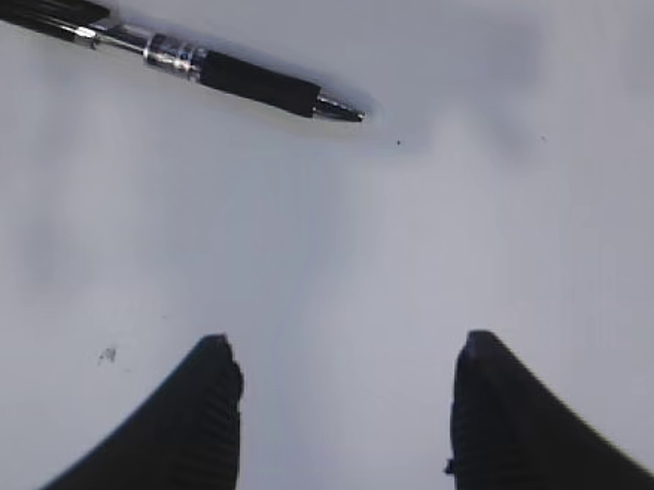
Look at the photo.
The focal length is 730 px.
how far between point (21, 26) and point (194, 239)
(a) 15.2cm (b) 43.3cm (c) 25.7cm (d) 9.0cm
d
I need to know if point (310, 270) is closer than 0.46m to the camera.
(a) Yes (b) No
a
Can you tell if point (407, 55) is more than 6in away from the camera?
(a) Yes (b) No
a
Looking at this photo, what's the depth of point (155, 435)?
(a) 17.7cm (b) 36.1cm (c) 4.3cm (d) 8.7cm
d
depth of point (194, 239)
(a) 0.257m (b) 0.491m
a
